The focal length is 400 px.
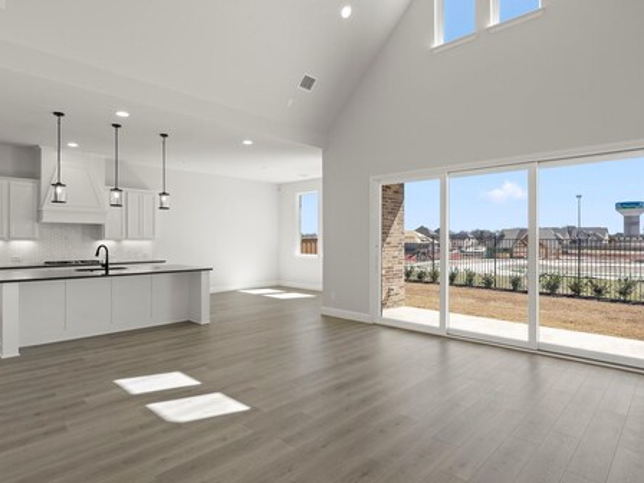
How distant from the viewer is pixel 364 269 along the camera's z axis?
6533mm

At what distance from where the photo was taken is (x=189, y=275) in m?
6.46

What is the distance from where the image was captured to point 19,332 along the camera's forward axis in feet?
15.1

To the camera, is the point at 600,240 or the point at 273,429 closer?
the point at 273,429

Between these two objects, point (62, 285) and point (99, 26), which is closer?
point (99, 26)

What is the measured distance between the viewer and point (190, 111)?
5197 millimetres

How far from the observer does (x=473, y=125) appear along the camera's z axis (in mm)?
5362

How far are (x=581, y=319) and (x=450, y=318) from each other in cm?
150

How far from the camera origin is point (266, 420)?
298 cm

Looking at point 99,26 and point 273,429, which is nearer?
point 273,429

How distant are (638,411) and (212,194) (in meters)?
8.85

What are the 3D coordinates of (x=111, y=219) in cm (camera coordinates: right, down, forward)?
(-413, -44, 767)

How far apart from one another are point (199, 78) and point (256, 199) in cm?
605

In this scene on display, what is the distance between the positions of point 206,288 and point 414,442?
4.35 metres

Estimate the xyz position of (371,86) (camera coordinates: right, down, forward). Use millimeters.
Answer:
(770, -2455, 6417)

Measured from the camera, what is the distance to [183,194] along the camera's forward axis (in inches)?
370

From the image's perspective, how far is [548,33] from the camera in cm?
478

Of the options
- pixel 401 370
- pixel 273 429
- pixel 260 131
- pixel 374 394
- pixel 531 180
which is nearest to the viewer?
pixel 273 429

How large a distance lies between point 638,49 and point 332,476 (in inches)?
193

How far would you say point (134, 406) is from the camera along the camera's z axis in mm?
3172

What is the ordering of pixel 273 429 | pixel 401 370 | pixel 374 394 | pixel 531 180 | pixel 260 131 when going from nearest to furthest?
pixel 273 429, pixel 374 394, pixel 401 370, pixel 531 180, pixel 260 131

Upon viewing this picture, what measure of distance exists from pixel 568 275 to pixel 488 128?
2.02m

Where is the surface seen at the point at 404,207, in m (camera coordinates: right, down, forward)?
(1.25, -0.52, 6.25)
